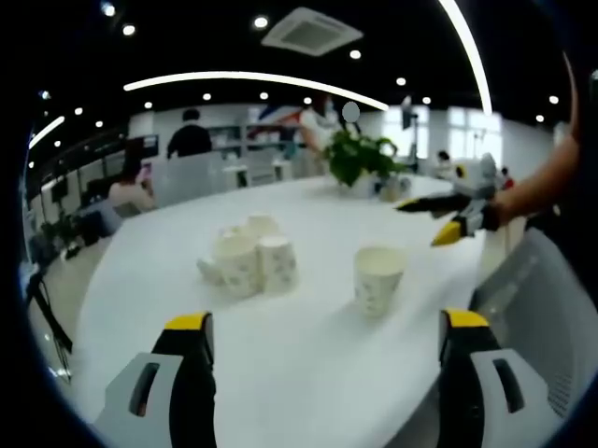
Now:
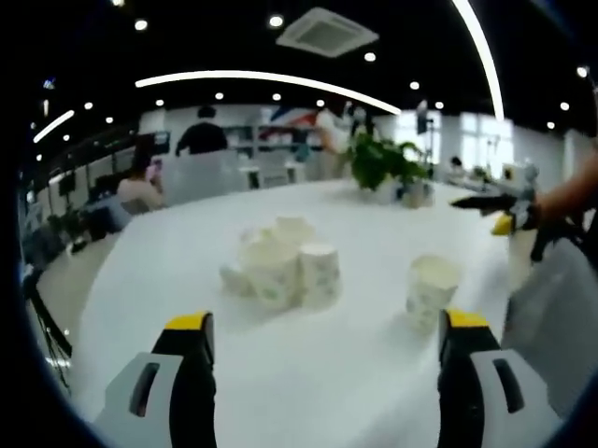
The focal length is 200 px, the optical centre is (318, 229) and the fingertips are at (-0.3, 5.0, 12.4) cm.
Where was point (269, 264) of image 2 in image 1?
[233, 255]
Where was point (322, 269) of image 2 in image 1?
[278, 258]
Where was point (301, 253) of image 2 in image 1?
[259, 245]
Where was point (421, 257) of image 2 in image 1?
[366, 247]
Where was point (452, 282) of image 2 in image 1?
[394, 270]
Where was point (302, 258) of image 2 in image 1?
[260, 249]
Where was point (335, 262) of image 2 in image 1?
[290, 253]
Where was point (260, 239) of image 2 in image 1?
[230, 235]
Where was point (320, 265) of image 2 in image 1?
[276, 255]
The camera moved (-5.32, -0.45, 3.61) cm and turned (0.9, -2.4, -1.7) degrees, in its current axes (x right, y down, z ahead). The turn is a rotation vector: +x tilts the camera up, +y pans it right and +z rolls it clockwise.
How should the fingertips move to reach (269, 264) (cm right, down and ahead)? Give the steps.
Match in image 1: (233, 255)
Lens distortion: too large to triangulate
Depth ≈ 22.8 cm
Right of the camera ≈ -5.8 cm
Down from the camera ≈ 4.1 cm
From the fingertips = (right, down, depth) - fingertips = (-5.8, 4.1, 22.8) - (-0.3, 5.0, 12.4) = (-5.5, -0.9, 10.4) cm
Would closing now pinch that exact spot? no
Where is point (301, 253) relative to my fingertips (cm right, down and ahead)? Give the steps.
Match in image 1: (259, 245)
Lens distortion: small
Corrected for the turn = (259, 245) rotated by (-0.9, 2.4, 1.7) degrees = (267, 246)
Disparity in x = 267 - 301 = -34 px
Pixels from centre = 267 - 318 = -51 px
Depth = (focal length * move right - pixels from centre * move ahead) / disparity = (200 * (-5.32) - (-51) * 3.61) / (-34) = (-1064 - (-184.11)) / (-34) = -879.89 / (-34) = 25.9 cm
Right of the camera = (x - centre x) * depth / focal length = (301 - 318) * 25.9 / 200 = -2.2 cm
Down from the camera = (y - centre y) * depth / focal length = (253 - 229) * 25.9 / 200 = 3.1 cm
From the fingertips = (right, down, depth) - fingertips = (-2.2, 3.1, 25.9) - (-0.3, 5.0, 12.4) = (-1.9, -1.9, 13.5) cm
Would closing now pinch that exact spot? no
